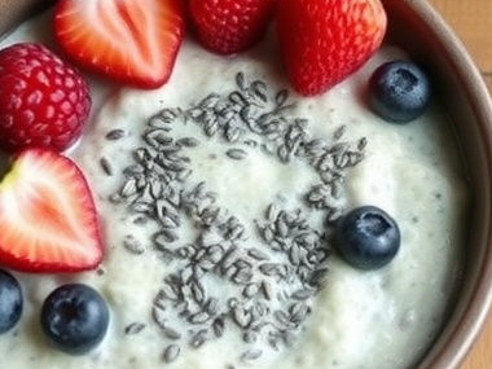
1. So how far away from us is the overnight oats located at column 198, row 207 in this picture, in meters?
0.519
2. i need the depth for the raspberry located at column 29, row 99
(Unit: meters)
0.513
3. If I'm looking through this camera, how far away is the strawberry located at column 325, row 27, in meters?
0.519
